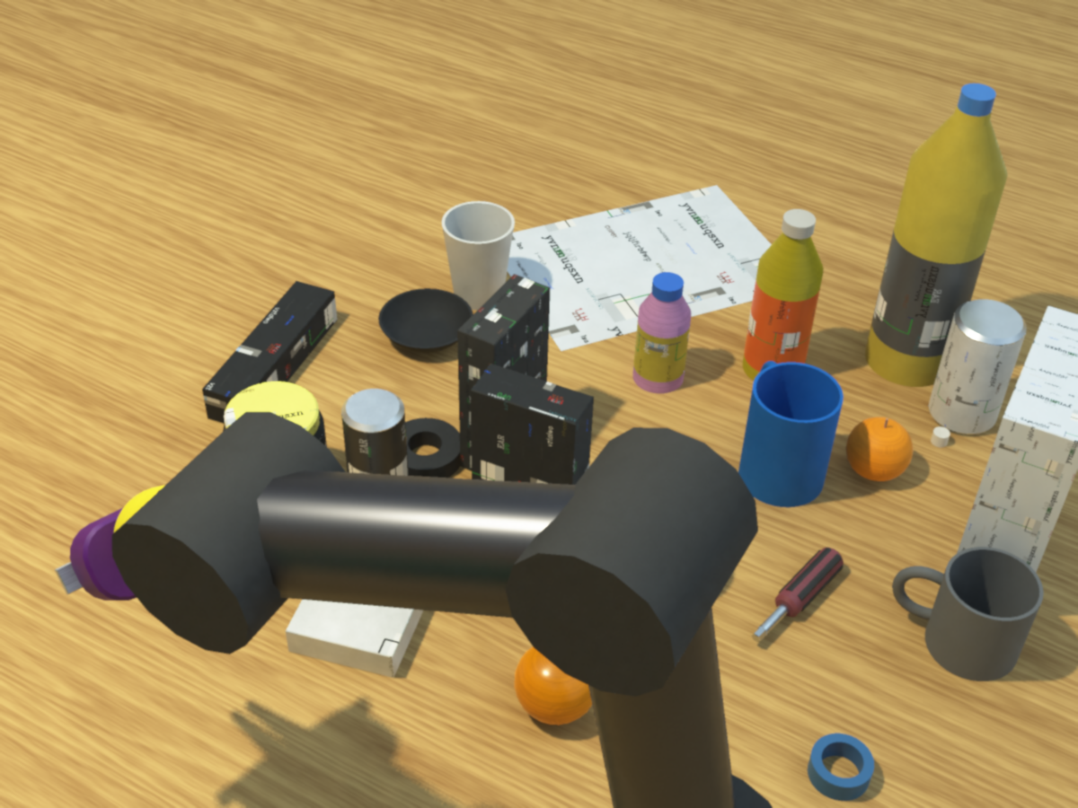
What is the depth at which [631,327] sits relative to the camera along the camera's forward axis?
1472 mm

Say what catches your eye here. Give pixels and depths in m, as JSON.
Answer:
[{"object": "mug", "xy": [785, 444], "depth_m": 1.233}]

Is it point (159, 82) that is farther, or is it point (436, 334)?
point (159, 82)

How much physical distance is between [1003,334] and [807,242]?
0.198 m

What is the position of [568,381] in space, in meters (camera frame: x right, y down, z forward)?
(0.029, -0.023, 1.407)

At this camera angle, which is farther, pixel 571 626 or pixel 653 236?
pixel 653 236

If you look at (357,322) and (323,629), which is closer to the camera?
(323,629)

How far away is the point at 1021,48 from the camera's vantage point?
193.8cm

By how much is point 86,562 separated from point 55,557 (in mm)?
386

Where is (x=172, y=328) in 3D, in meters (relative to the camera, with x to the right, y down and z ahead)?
(-0.382, -0.079, 1.454)

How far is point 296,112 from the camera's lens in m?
1.772

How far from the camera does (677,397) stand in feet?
4.569

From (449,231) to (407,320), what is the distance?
0.338ft

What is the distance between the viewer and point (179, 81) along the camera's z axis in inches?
71.76

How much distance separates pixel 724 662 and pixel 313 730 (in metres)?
0.338

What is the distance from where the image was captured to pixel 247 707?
1111 mm

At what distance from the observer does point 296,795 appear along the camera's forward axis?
1.054 metres

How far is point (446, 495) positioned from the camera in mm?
711
